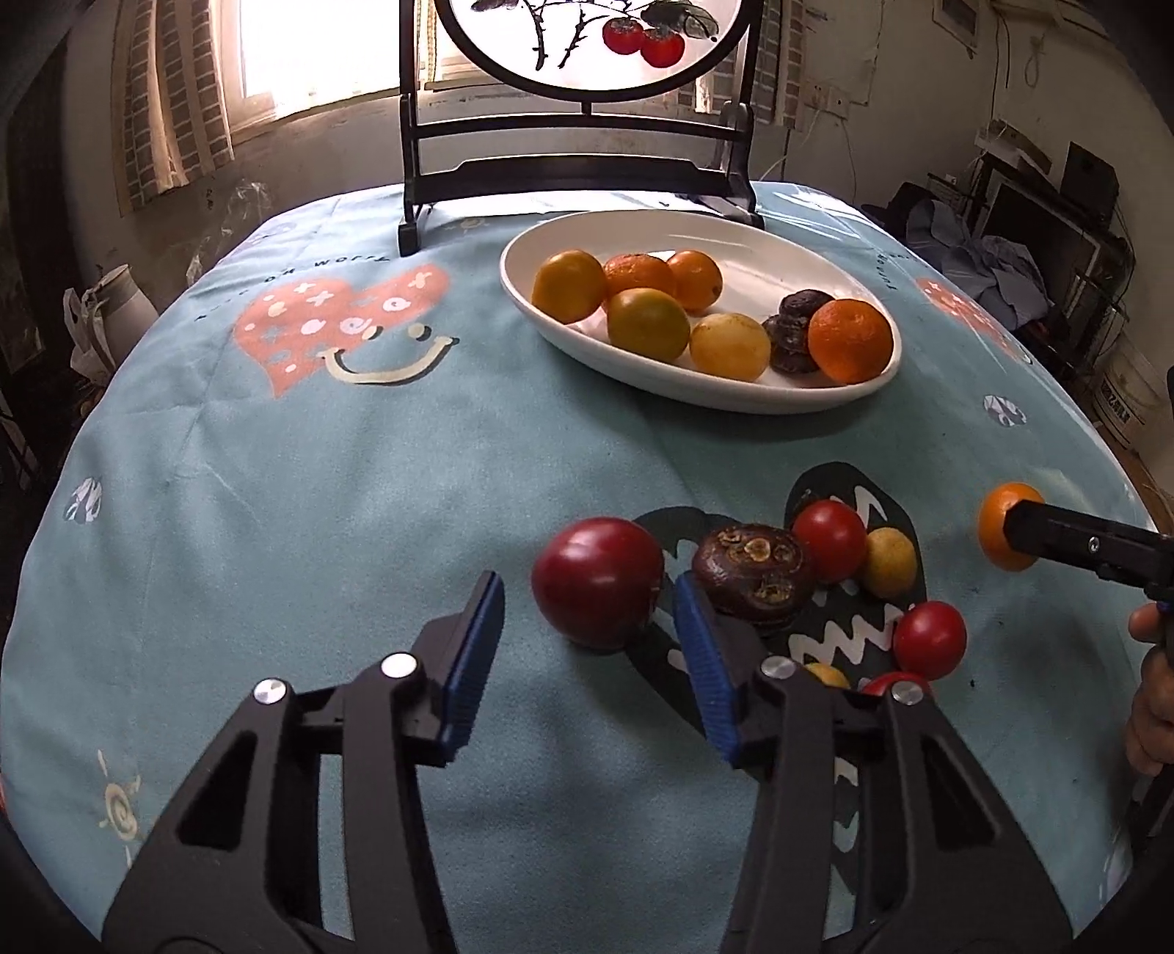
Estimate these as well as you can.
In this wrist-camera image, is the coral heart closer to the camera than the dark red fruit at [599, 583] or farther from it? -> farther
Compared with the dark red fruit at [599, 583], is the coral heart down or up in the picture? -> up
Robot gripper fingers open to 80 millimetres: is the dark red fruit at [599, 583] too wide to fit between them? -> nope
The dark red fruit at [599, 583] is the destination. Which way should the coral heart be pushed: left or right? -> right
